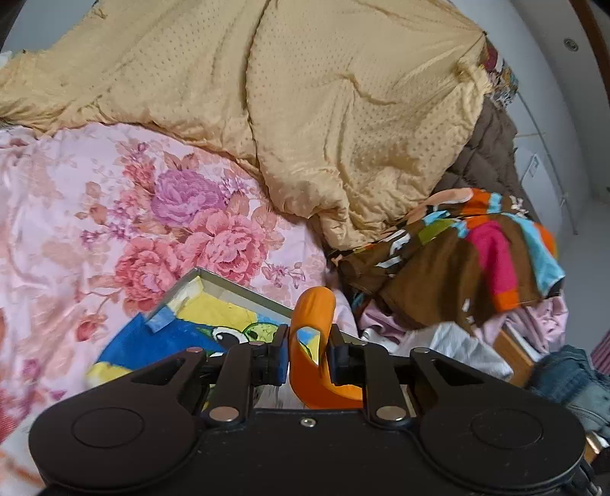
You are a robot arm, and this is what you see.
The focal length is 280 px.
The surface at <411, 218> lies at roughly 580 millimeters from the camera.
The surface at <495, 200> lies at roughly 552 millimeters from the camera.
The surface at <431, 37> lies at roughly 761 millimeters from the camera.
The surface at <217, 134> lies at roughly 494 millimeters from the camera.
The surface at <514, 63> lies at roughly 943 millimeters from the camera.
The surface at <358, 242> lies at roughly 572 millimeters from the camera.
